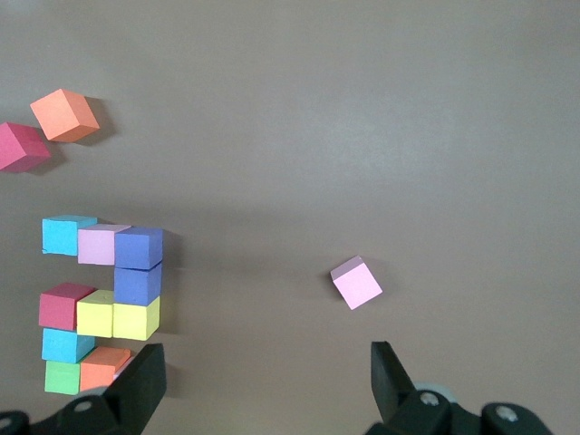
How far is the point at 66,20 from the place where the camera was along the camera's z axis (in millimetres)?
593

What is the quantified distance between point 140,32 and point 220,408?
0.703 metres

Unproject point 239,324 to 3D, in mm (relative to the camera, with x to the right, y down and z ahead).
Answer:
(-98, 198, 655)

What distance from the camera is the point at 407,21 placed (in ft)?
1.888

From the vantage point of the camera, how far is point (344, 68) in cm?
58.9

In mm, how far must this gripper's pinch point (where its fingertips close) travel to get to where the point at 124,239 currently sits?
490

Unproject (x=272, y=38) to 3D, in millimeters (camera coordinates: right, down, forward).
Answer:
(-33, -304, 586)

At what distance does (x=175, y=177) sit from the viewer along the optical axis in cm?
62.2

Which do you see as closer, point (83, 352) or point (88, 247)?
point (88, 247)

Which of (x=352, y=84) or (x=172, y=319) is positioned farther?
(x=172, y=319)

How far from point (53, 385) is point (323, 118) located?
0.671 meters

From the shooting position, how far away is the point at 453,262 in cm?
62.5

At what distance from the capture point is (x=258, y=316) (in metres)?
0.651

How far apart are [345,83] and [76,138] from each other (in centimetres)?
47.3

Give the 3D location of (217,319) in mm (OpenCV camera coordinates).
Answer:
(-138, 188, 655)

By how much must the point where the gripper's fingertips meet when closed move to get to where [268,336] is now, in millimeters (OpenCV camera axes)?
(-33, 160, 492)

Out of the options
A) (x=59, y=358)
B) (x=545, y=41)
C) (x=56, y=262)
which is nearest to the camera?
(x=545, y=41)

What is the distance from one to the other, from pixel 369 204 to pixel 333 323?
0.230 metres

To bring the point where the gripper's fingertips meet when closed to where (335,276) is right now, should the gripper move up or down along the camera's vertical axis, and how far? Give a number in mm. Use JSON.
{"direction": "down", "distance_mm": 37}

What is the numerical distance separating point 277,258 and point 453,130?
1.239 ft

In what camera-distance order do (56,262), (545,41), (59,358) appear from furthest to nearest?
(56,262) > (59,358) > (545,41)

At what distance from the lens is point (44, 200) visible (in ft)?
2.084

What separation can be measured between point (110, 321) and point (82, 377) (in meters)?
0.125

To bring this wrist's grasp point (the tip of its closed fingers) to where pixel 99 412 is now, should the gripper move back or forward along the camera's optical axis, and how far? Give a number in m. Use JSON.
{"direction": "back", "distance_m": 0.064}

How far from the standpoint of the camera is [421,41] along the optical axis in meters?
0.579

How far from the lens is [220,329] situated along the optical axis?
2.157 feet
